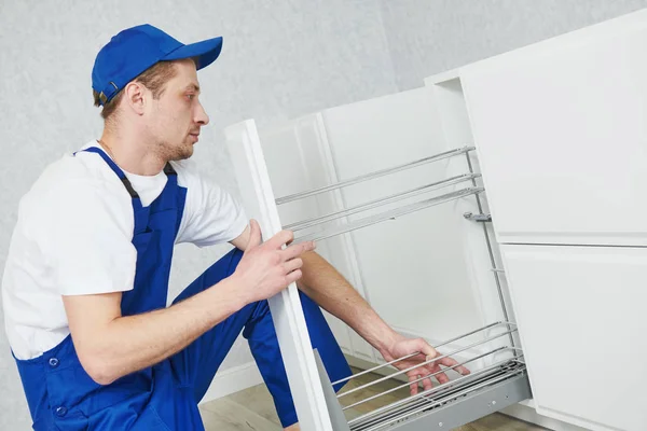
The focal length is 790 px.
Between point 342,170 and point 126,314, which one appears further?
point 342,170

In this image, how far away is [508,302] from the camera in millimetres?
1721

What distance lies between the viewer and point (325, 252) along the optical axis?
2363 mm

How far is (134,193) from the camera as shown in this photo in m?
1.54

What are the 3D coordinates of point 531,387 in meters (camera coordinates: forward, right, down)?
(1.57, 0.41, 0.34)

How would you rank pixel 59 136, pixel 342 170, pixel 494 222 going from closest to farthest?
pixel 494 222 < pixel 342 170 < pixel 59 136

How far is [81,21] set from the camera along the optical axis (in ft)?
8.84

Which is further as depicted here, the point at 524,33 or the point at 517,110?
the point at 524,33

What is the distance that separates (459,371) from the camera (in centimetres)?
168

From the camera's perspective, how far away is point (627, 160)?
47.9 inches

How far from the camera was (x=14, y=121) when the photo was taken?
2602mm

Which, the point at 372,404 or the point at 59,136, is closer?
the point at 372,404

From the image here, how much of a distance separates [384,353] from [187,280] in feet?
4.30

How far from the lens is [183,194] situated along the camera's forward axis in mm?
1711

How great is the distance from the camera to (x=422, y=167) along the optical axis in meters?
2.24

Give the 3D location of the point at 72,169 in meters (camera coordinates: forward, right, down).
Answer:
(1.46, -0.47, -0.09)

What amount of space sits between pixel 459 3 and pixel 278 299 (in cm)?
170

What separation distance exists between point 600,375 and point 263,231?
639mm

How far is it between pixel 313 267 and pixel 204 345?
29 cm

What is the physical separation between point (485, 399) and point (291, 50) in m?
1.84

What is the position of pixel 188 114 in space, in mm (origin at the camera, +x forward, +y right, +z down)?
(1571, -271, -202)

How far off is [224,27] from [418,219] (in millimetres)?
1166

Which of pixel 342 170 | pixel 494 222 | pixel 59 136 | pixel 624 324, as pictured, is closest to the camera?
pixel 624 324
